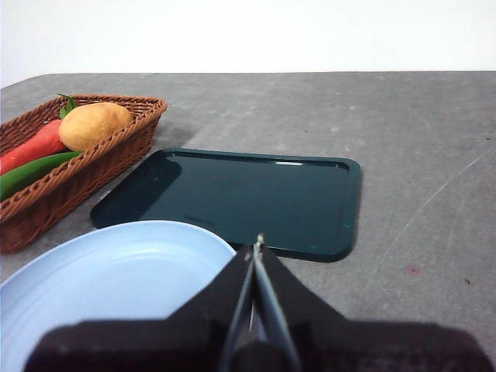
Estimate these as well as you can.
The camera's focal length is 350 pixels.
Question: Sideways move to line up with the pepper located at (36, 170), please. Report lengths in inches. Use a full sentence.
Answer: The lateral move that lines the hand up with the pepper located at (36, 170) is 9.5 in to the left.

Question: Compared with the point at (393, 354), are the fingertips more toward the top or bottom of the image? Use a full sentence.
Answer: The fingertips are nearer the top of the image than the point at (393, 354).

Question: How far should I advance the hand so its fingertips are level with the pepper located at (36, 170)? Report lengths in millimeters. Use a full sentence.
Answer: Looking down the gripper's axis, the fingertips are behind the pepper located at (36, 170) by 253 mm.

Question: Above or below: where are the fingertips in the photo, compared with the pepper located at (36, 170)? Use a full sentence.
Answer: In the photo, the fingertips are below the pepper located at (36, 170).

